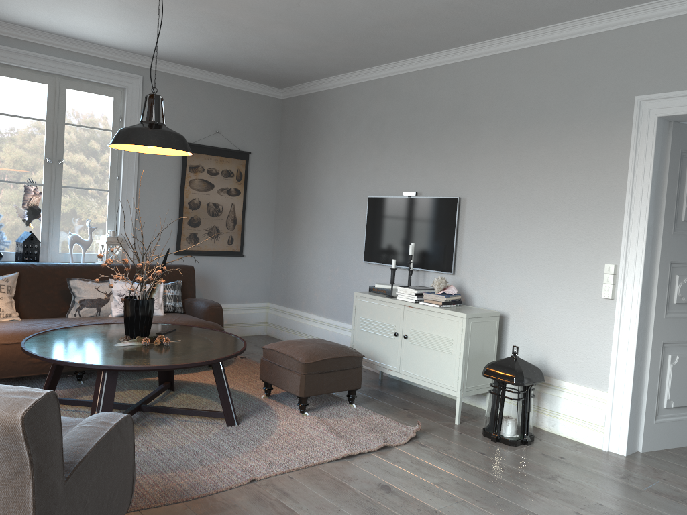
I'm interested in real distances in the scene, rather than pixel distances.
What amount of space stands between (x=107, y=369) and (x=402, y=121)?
3.27 m

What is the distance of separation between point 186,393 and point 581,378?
8.90ft

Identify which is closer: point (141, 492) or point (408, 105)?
point (141, 492)

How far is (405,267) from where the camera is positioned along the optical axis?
5076 mm

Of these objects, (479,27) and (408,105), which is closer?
(479,27)

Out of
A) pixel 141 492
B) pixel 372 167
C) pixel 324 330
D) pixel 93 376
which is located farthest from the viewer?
pixel 324 330

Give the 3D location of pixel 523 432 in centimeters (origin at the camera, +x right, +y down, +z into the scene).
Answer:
(113, 112, 373)

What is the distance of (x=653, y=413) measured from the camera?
375 cm

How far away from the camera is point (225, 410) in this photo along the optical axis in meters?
3.64

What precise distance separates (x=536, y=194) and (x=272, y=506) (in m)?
2.73

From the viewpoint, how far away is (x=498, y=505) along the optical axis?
2860 mm

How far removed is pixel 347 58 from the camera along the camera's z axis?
17.0 feet

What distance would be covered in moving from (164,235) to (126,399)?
224 centimetres

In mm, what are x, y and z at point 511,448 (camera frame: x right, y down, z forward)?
(1026, 1193, 3633)

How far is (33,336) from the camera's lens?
359 centimetres

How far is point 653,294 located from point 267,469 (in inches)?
101

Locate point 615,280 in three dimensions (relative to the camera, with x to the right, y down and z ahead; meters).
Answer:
(1.71, 0.17, 3.73)

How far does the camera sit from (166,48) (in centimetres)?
526

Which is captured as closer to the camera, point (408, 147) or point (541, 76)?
point (541, 76)

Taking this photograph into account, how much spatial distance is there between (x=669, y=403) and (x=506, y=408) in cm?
107

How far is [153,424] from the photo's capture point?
3.58 metres

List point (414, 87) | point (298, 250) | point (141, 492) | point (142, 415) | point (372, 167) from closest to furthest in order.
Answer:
point (141, 492), point (142, 415), point (414, 87), point (372, 167), point (298, 250)

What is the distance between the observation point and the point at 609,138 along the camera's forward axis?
3786 millimetres
